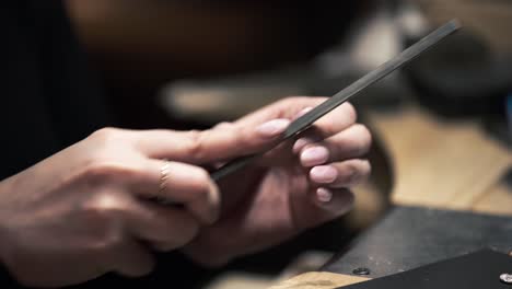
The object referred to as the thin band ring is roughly 1.7 centimeters long.
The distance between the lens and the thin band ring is 64.1 centimeters.
